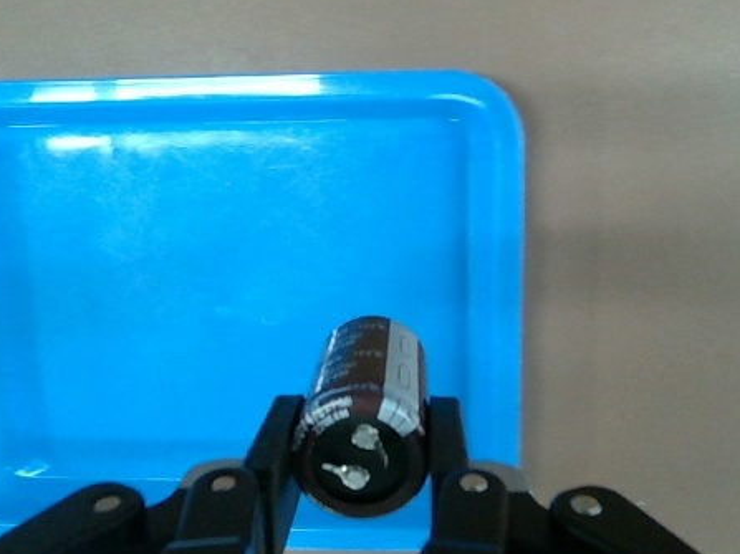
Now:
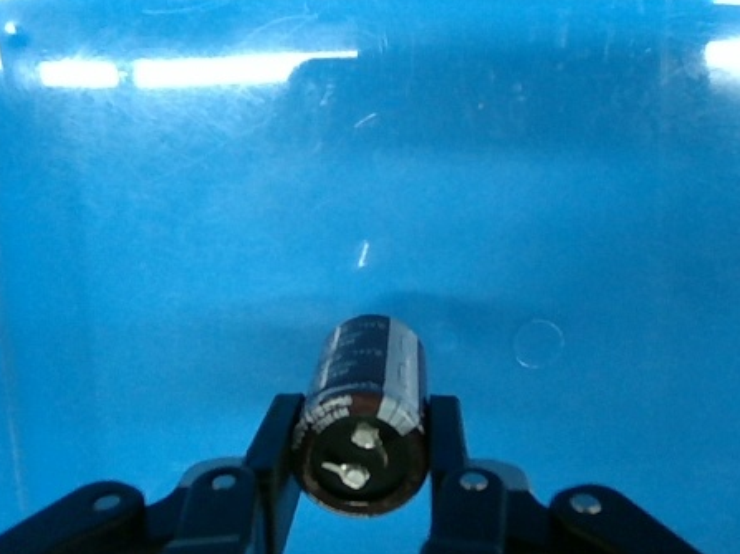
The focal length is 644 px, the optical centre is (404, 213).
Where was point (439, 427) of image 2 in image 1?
on the gripper
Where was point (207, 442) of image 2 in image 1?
[95, 372]
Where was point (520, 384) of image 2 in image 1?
[262, 335]
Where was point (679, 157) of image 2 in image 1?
[332, 208]
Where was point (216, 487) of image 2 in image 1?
on the gripper
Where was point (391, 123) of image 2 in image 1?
[178, 194]
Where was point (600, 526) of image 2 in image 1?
on the gripper
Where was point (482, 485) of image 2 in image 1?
on the gripper
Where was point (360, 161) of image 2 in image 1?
[164, 214]
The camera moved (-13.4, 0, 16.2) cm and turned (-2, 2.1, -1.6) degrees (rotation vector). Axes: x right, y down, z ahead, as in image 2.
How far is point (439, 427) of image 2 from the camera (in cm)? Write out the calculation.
Match in image 1: it moves with the camera, so can't triangulate
Depth by eye ≈ 14.3 cm
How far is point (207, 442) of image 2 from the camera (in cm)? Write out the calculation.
Match in image 1: (95, 372)
Lens distortion: small
Corrected for the turn = (95, 372) rotated by (2, -2.1, 1.6) degrees = (64, 342)
Parallax in x = 64 - 207 = -143 px
Pixels from centre = 64 - 404 = -340 px
Depth = (focal length · move right - pixels from centre · move ahead) / parallax = (644 · (-13.4) - (-340) · 16.2) / (-143) = (-8629.6 - (-5508)) / (-143) = -3121.6 / (-143) = 21.8 cm
